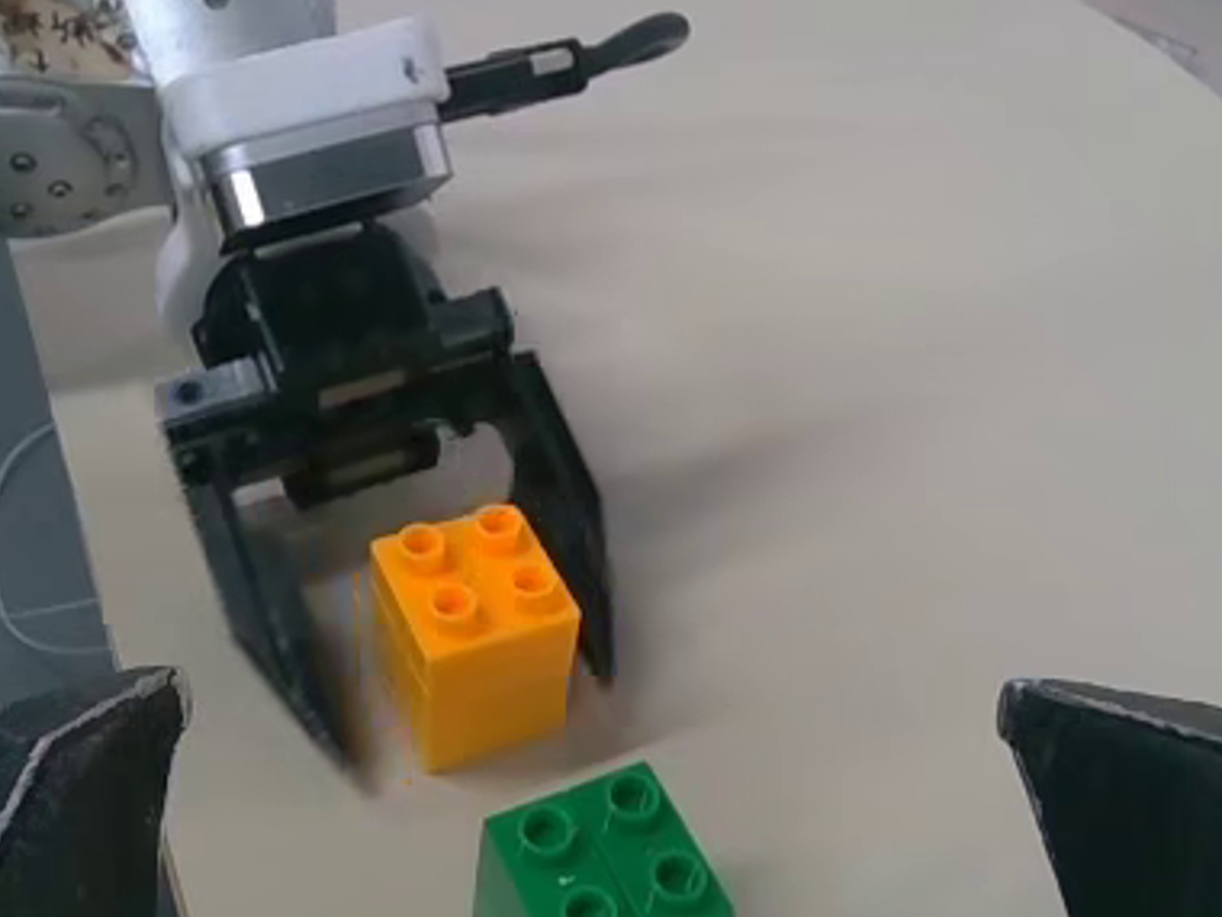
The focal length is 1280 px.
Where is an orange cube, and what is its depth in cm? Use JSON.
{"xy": [474, 606], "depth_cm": 22.4}
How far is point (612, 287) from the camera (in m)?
0.34
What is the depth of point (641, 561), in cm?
28.1
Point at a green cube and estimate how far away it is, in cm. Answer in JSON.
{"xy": [602, 912], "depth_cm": 19.7}
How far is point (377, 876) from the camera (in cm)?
23.2
